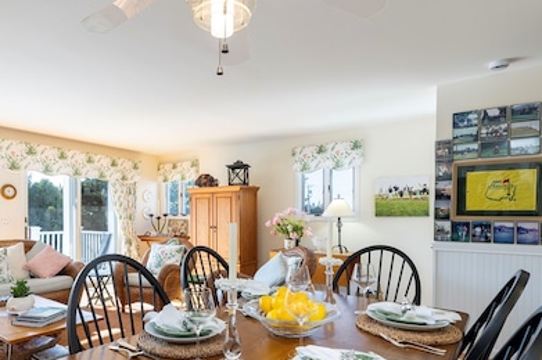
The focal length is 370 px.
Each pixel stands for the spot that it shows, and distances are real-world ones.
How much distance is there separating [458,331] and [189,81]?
8.51 ft

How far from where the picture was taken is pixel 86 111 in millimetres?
3781

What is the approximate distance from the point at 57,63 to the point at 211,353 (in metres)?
2.52

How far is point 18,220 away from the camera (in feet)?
14.6

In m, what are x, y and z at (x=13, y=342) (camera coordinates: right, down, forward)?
(-1.58, 1.00, 1.94)

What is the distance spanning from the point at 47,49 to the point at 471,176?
3.42m

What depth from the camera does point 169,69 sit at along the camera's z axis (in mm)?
2880

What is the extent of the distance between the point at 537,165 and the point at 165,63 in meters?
2.91

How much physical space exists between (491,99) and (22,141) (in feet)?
16.9

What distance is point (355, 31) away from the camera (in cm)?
251

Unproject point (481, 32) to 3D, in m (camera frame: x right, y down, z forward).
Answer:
(1.27, -0.89, 2.66)

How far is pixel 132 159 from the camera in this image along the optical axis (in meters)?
6.04

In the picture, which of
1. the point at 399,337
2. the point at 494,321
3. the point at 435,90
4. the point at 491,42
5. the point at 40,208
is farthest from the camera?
the point at 40,208

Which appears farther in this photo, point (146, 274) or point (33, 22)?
point (33, 22)

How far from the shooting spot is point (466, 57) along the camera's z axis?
3.03 m

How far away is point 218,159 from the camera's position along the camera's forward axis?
6006 mm

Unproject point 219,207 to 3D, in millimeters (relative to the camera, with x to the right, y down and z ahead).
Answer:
(-768, 400, 5243)

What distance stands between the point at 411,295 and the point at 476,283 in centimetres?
130

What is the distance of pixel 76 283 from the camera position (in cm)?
127

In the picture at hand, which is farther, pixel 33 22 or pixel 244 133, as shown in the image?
pixel 244 133

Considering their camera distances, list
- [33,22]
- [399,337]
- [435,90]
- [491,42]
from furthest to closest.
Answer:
[435,90], [491,42], [33,22], [399,337]

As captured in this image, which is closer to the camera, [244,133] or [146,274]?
[146,274]

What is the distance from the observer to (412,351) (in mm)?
1255
